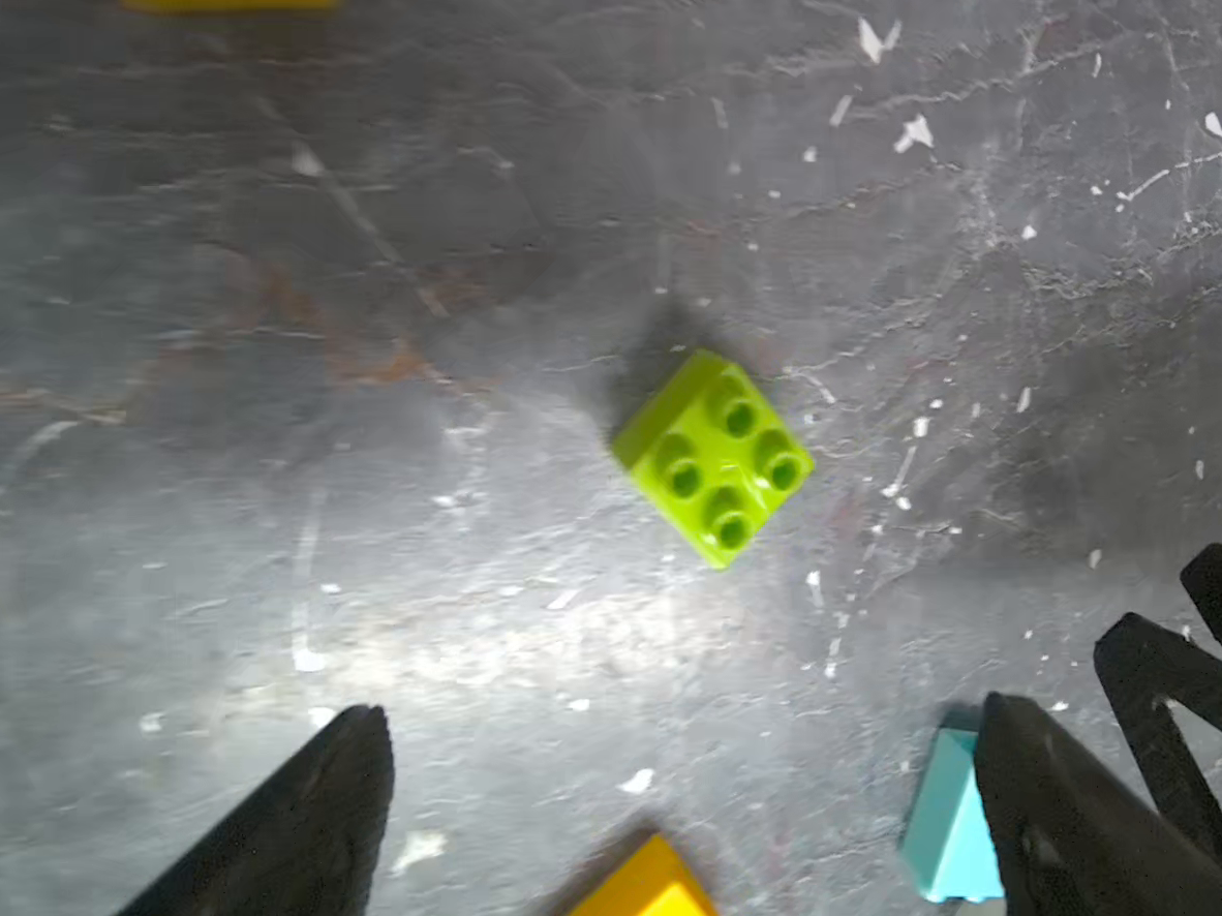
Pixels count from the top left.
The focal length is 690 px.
Question: Please work out how wide the green brick is.
Answer: 1.4 in.

Question: How much distance separates the camera from the green brick?
Answer: 5.7 in.

